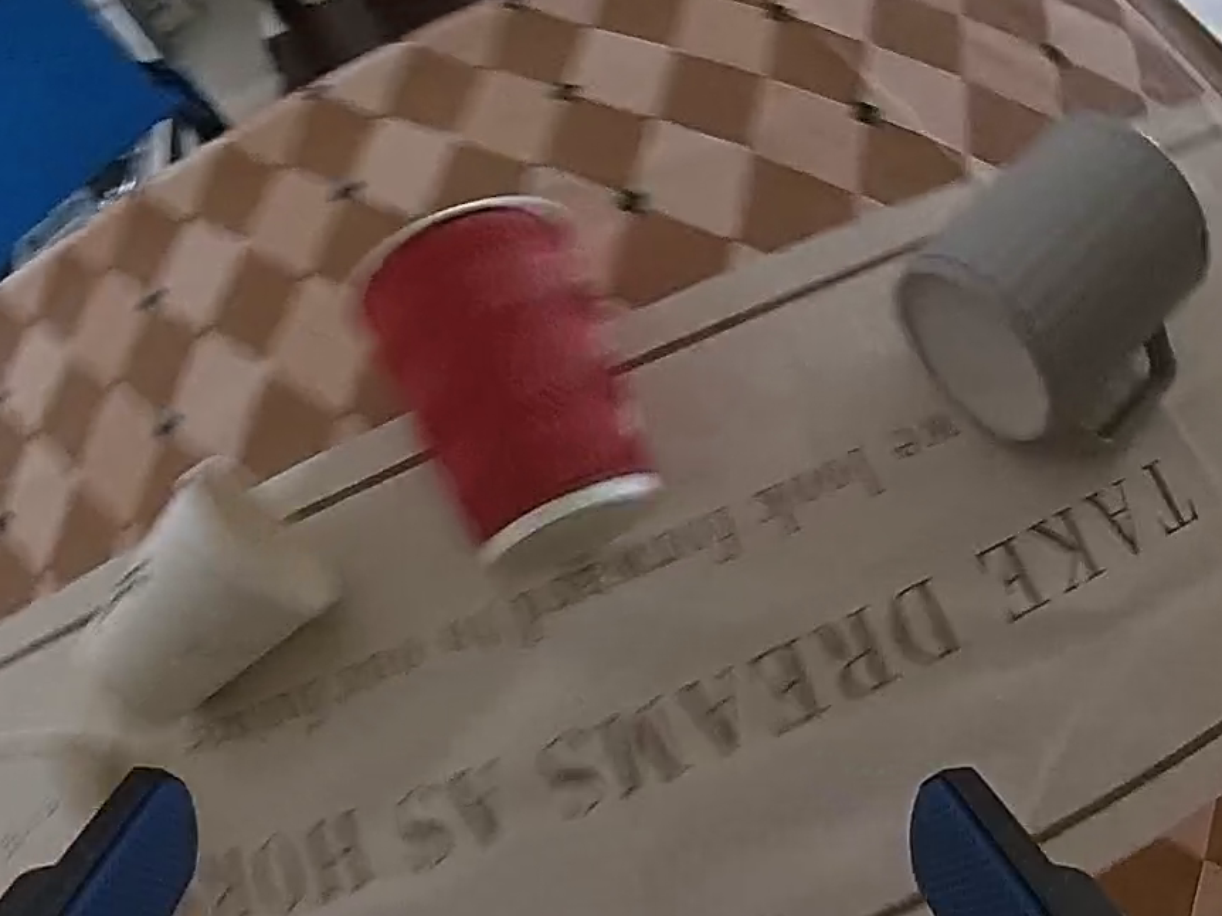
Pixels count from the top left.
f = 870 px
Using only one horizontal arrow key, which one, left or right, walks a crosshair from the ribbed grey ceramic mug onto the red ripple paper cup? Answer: Left.
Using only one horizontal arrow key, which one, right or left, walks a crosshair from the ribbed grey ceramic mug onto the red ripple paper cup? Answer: Left.
